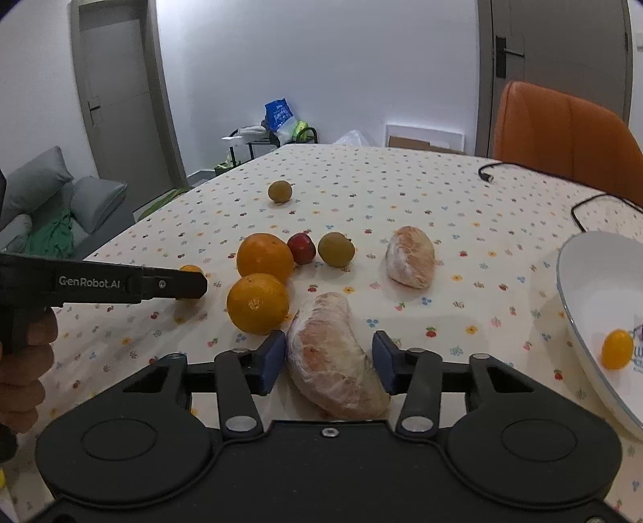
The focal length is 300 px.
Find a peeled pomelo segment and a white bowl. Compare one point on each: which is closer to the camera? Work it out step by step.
Peeled pomelo segment: at (334, 354), depth ≈ 11.7 cm
White bowl: at (579, 282), depth ≈ 16.3 cm
Compare the depths: 11.7 < 16.3
Closer to the camera: peeled pomelo segment
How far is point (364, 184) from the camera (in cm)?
36.2
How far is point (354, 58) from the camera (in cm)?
143.7
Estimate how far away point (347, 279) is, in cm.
22.4
